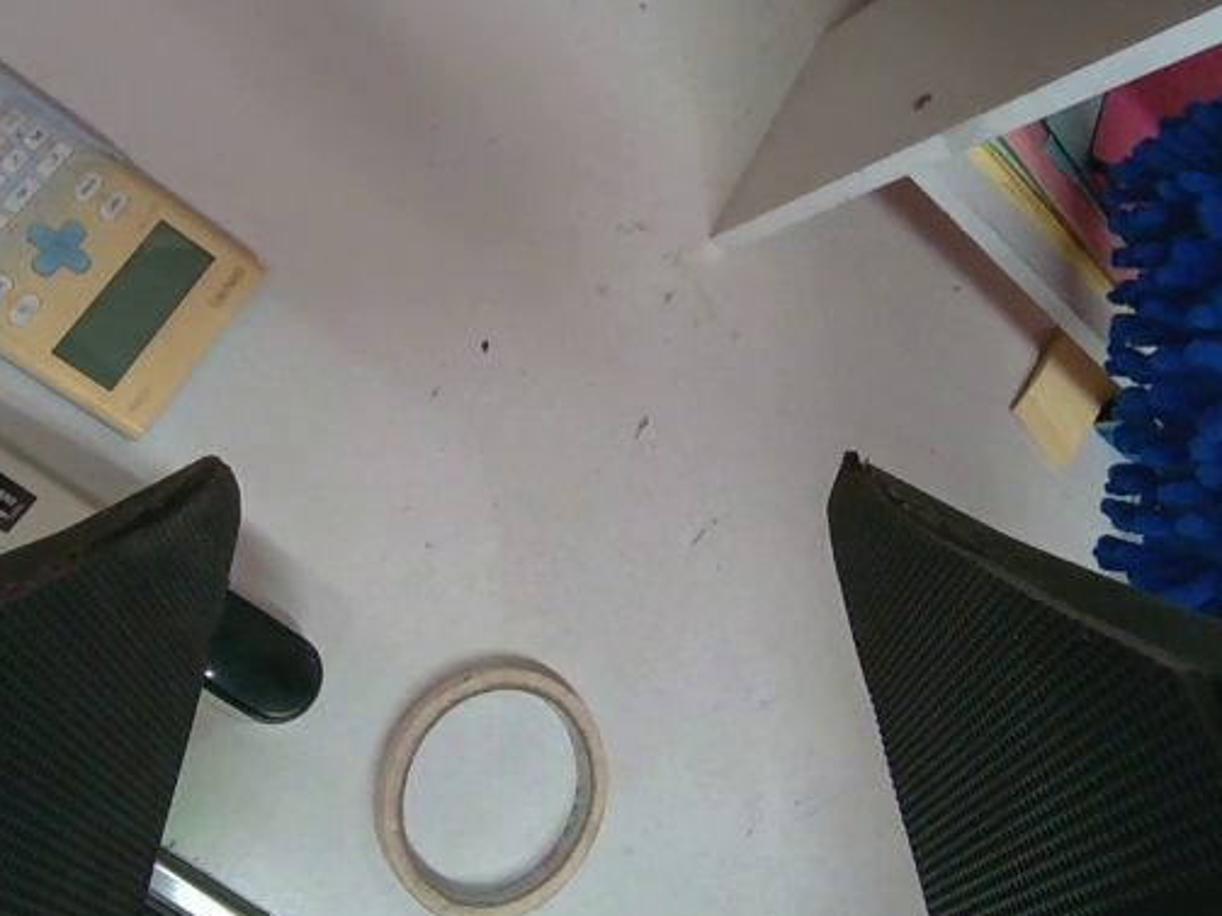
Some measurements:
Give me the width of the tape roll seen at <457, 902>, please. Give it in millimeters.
95
